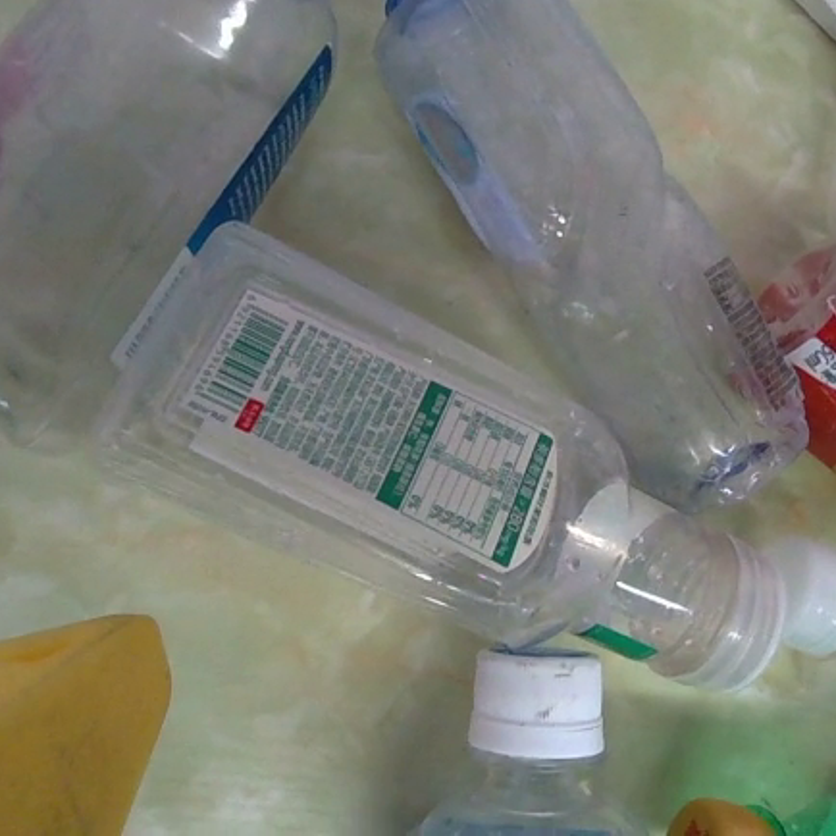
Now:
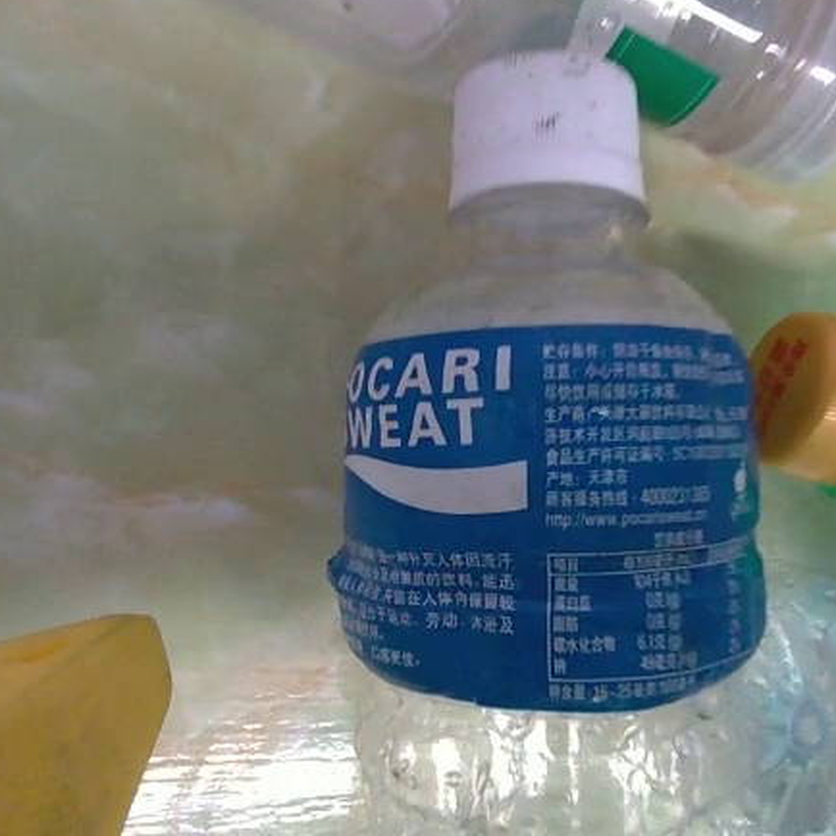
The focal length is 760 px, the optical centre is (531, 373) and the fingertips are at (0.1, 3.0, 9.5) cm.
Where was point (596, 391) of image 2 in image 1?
out of view
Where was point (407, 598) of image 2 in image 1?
out of view
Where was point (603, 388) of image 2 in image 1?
out of view
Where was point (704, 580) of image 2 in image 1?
out of view
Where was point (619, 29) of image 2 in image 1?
[593, 623]
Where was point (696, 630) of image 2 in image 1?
out of view
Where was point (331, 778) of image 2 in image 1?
out of view
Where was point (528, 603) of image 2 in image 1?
out of view
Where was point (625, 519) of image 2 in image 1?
out of view
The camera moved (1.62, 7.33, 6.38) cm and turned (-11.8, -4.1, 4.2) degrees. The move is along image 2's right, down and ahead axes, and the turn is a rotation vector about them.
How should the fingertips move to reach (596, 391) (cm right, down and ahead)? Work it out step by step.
Match in image 1: out of view, so can't triangulate
Estimated depth ≈ 9.0 cm
Right of the camera = (x − centre x) × depth / focal length = (596 − 531) × 9.0 / 760 = 0.8 cm
Down from the camera = (y − centre y) × depth / focal length = (391 − 373) × 9.0 / 760 = 0.2 cm
Offset = (right, down, depth) − fingertips = (0.8, 0.2, 9.0) − (0.1, 3.0, 9.5) = (0.7, -2.8, -0.5) cm
Between the fingers? no
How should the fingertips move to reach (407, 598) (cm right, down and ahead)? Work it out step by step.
Match in image 1: out of view, so can't triangulate
Estimated depth ≈ 9.5 cm
Right of the camera = (x − centre x) × depth / focal length = (407 − 531) × 9.5 / 760 = -1.6 cm
Down from the camera = (y − centre y) × depth / focal length = (598 − 373) × 9.5 / 760 = 2.8 cm
Offset = (right, down, depth) − fingertips = (-1.6, 2.8, 9.5) − (0.1, 3.0, 9.5) = (-1.7, -0.2, 0.0) cm
Between the fingers? yes
